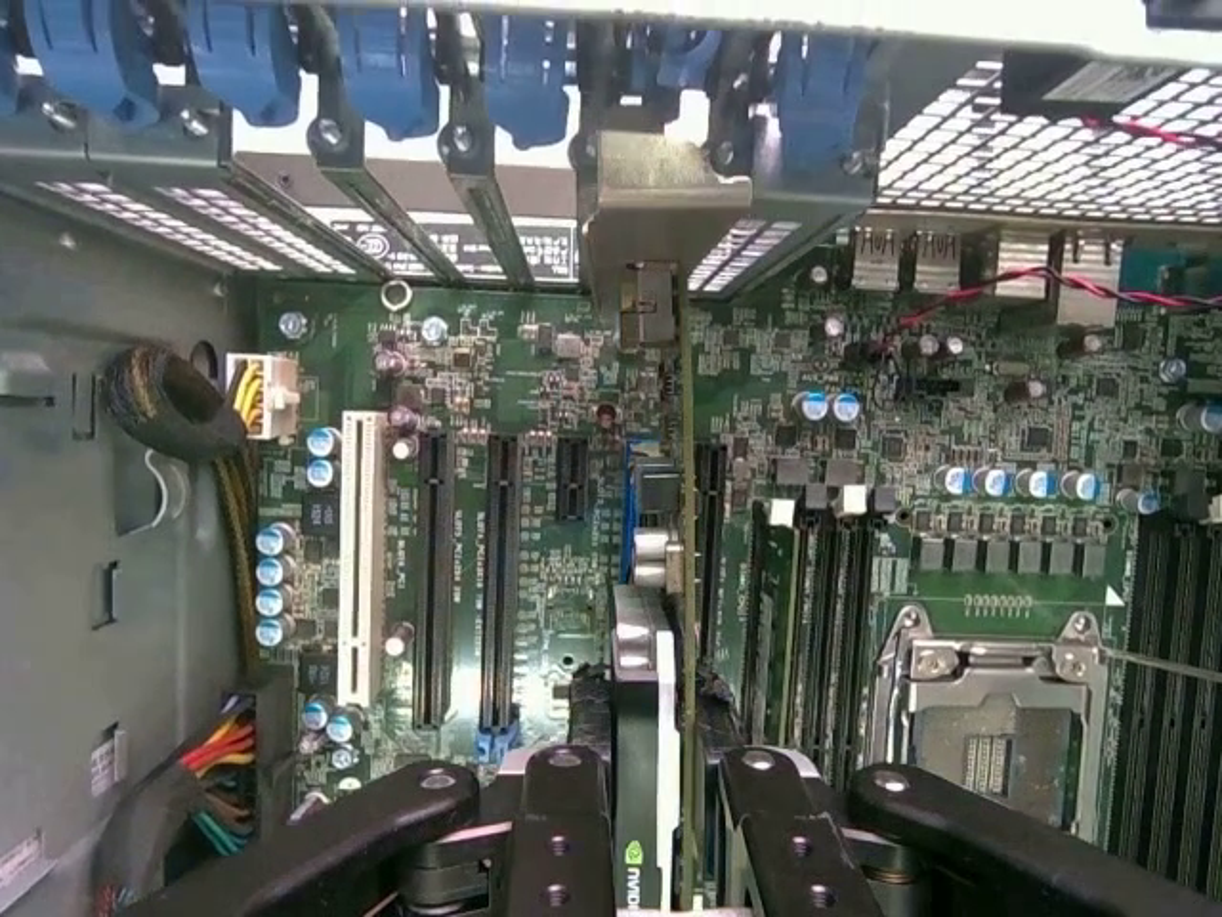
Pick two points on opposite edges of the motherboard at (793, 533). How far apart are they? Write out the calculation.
Actual size ≈ 27.7 cm
Opposite edges: (260, 500), (1143, 555)
Apparent size = √((1143 − 260)² + (555 − 500)²) = 885 px
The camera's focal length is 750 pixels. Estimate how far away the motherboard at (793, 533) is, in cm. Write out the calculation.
Distance = focal length × actual size / apparent size = 750 × 27.7 / 885 = 23.5 cm
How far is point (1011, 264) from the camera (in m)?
0.201
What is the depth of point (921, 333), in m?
0.229
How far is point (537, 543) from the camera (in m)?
0.231
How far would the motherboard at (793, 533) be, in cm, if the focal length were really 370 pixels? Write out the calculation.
Distance = focal length × actual size / apparent size = 370 × 27.7 / 885 = 11.6 cm
